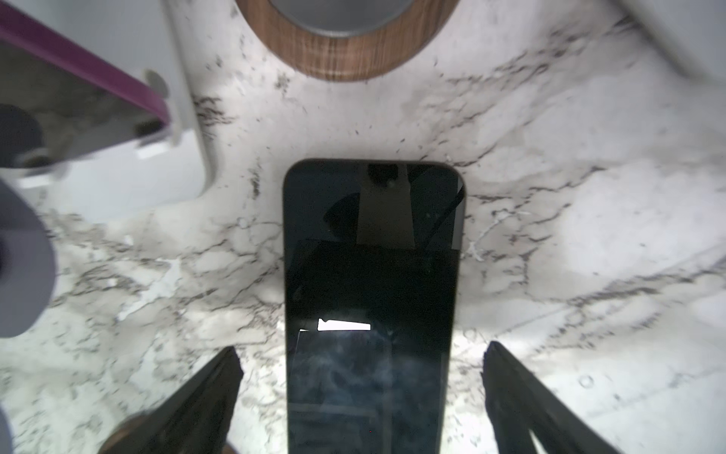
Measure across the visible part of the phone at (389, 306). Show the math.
Actual span ≈ 7.0 cm
Edges: (286, 306), (453, 306)
Apparent span = 453 - 286 = 167 px
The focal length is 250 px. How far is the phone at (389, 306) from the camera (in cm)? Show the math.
Distance from the camera = focal length × actual span / apparent span = 250 × 7.0 / 167 = 10.5 cm
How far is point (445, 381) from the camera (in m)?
0.108
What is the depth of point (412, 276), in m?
0.102
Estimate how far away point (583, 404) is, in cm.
11.2
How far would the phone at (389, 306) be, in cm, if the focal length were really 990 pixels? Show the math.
Distance from the camera = focal length × actual span / apparent span = 990 × 7.0 / 167 = 41.5 cm
